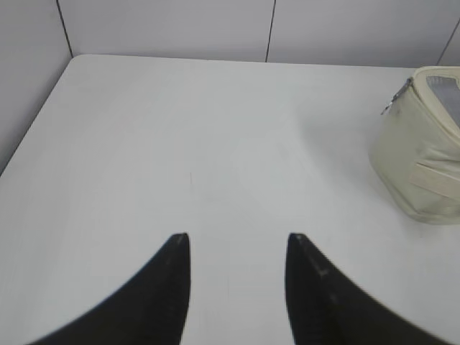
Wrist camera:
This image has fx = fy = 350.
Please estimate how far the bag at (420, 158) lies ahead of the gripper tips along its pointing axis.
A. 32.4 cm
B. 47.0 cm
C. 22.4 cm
C
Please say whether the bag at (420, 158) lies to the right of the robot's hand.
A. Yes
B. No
A
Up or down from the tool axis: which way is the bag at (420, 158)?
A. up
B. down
B
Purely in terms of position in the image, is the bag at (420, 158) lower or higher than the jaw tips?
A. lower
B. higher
B
